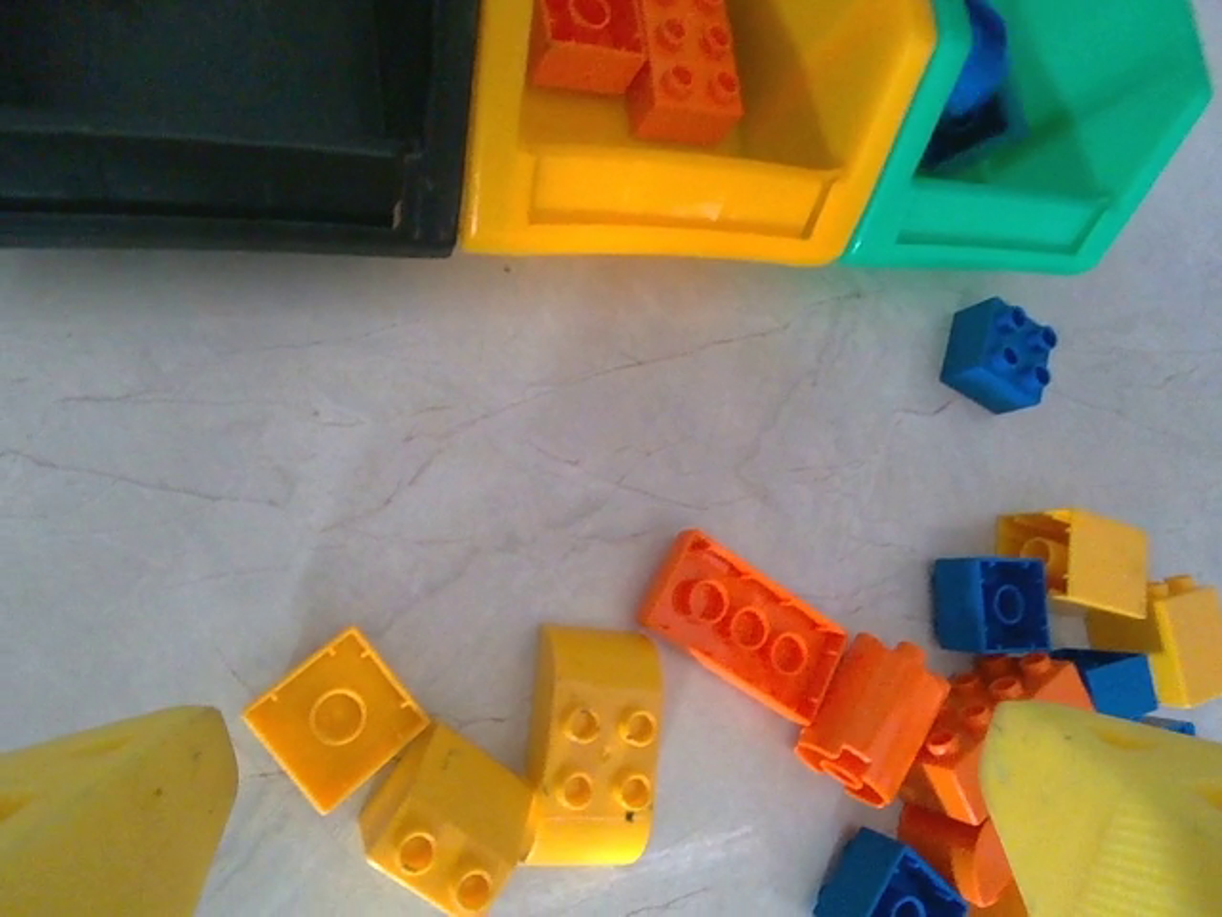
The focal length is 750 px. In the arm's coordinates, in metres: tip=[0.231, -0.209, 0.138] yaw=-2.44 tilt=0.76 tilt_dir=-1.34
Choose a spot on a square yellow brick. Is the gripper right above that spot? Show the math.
Square yellow brick: pixel (340, 715)
Spot straight below the gripper: (426, 679)
Offset right in the picture ≈ -0.022 m
Offset up in the picture ≈ -0.008 m
Picture right, in the arm's axes = (cos(yaw), sin(yaw)) = (cos(-2.44), sin(-2.44)) = (-0.764, -0.645)
Picture up, in the arm's axes = (-sin(yaw), cos(yaw)) = (0.645, -0.764)
Move = offset right × picture right + offset up × picture up = -0.022 × (-0.764, -0.645) + (-0.008) × (0.645, -0.764) = (0.012, 0.020) m
Goal = tip + move = (0.231, -0.209) + (0.012, 0.020) = (0.243, -0.189) m
Distance to move = √(0.012² + 0.020²) = 0.023 m
Lined up (within 0.02 m)? 0.023 ≥ 0.02, so no
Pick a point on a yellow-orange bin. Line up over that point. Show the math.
Yellow-orange bin: pixel (562, 182)
Spot straight below the gripper: (426, 679)
Offset right in the picture ≈ 0.020 m
Offset up in the picture ≈ 0.123 m
Picture right, in the arm's axes = (cos(yaw), sin(yaw)) = (cos(-2.44), sin(-2.44)) = (-0.764, -0.645)
Picture up, in the arm's axes = (-sin(yaw), cos(yaw)) = (0.645, -0.764)
Move = offset right × picture right + offset up × picture up = 0.020 × (-0.764, -0.645) + 0.123 × (0.645, -0.764) = (0.064, -0.107) m
Goal = tip + move = (0.231, -0.209) + (0.064, -0.107) = (0.295, -0.316) m
Distance to move = √(0.064² + (-0.107)²) = 0.125 m
Lined up before the move (within 0.02 m)? 0.125 ≥ 0.02, so no
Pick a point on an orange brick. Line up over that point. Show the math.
Orange brick: pixel (863, 740)
Spot straight below the gripper: (426, 679)
Offset right in the picture ≈ 0.119 m
Offset up in the picture ≈ -0.020 m
Picture right, in the arm's axes = (cos(yaw), sin(yaw)) = (cos(-2.44), sin(-2.44)) = (-0.764, -0.645)
Picture up, in the arm's axes = (-sin(yaw), cos(yaw)) = (0.645, -0.764)
Move = offset right × picture right + offset up × picture up = 0.119 × (-0.764, -0.645) + (-0.020) × (0.645, -0.764) = (-0.104, -0.061) m
Goal = tip + move = (0.231, -0.209) + (-0.104, -0.061) = (0.127, -0.270) m
Distance to move = √((-0.104)² + (-0.061)²) = 0.121 m
Lined up before the move (within 0.02 m)? 0.121 ≥ 0.02, so no
